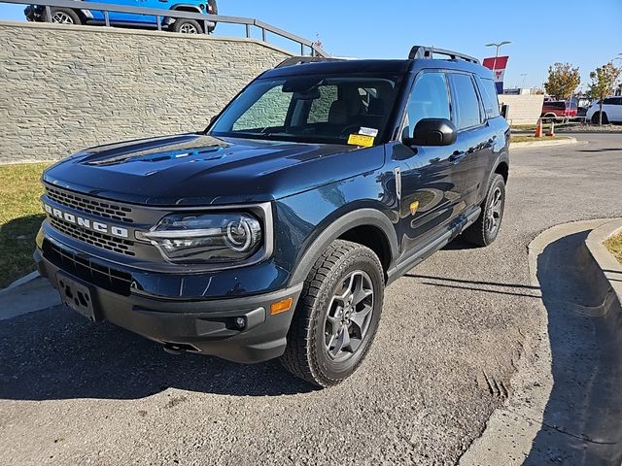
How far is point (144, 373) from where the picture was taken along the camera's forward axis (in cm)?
284

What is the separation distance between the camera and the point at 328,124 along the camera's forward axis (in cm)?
331

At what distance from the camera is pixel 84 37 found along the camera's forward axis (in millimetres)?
11711

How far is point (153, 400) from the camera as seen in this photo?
102 inches

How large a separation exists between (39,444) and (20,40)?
12002 millimetres

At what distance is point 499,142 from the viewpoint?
16.6ft

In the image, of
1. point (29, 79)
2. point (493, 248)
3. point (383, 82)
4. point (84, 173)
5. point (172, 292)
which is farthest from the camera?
point (29, 79)

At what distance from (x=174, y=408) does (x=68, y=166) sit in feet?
5.12

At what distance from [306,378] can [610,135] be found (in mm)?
28654

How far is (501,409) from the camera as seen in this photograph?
2.52 meters

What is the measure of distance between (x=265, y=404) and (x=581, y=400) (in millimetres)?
1833

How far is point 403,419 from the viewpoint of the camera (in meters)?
2.42

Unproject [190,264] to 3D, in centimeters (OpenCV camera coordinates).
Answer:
(-56, 15, 209)

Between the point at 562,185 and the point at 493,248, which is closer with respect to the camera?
the point at 493,248

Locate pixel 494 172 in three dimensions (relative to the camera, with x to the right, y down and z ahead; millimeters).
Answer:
(2089, -693, 5078)

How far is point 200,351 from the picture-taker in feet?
7.22

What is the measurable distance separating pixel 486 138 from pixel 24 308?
15.1 feet

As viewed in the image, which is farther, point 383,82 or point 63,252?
point 383,82

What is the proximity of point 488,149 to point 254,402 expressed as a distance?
3549mm

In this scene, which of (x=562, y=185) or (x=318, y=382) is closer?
(x=318, y=382)

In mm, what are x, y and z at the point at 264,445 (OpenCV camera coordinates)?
(-234, 1075, 2254)

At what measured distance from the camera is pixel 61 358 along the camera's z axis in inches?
118

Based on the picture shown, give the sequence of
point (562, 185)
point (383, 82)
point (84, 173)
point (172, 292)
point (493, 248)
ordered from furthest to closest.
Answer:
point (562, 185)
point (493, 248)
point (383, 82)
point (84, 173)
point (172, 292)
